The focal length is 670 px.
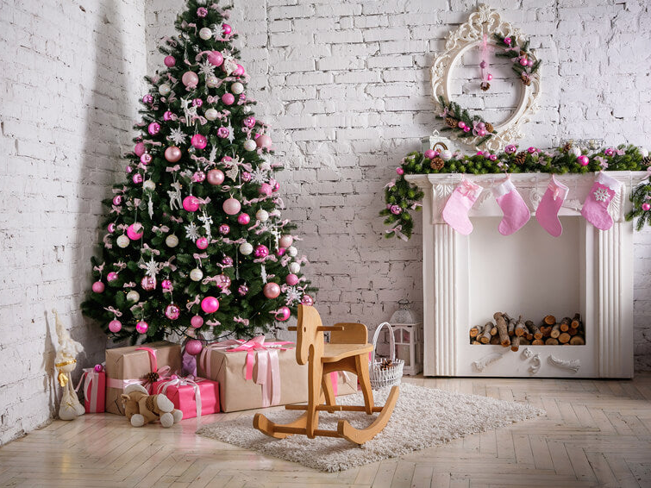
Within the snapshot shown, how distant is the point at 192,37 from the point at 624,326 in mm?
3334

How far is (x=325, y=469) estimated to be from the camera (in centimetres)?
277

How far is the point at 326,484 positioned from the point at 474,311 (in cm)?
247

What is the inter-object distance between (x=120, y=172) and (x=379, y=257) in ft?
6.30

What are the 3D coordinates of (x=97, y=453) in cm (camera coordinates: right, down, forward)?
(-105, 97, 311)

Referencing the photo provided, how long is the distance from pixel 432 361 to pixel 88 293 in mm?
2275

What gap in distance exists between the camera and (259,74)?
5.00 metres

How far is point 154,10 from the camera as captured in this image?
16.7 ft

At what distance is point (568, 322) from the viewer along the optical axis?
4.53 m

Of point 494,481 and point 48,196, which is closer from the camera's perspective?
point 494,481

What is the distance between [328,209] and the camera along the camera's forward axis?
4946 millimetres

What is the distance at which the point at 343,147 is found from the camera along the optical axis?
4916 mm

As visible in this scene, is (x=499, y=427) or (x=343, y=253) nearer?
(x=499, y=427)

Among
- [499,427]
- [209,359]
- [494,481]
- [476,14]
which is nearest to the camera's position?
[494,481]

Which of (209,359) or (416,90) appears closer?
(209,359)

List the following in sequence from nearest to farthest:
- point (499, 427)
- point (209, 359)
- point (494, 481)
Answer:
1. point (494, 481)
2. point (499, 427)
3. point (209, 359)

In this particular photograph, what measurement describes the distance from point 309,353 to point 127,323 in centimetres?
160

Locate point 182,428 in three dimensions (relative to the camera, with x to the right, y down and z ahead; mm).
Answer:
(-741, 958, 3482)

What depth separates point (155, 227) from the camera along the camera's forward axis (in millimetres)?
4057

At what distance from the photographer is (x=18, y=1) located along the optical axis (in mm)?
3549

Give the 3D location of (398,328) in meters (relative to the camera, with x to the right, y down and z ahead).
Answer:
(0.52, 0.60, 4.72)

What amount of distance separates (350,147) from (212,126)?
1.13 metres

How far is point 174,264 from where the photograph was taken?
13.5 ft
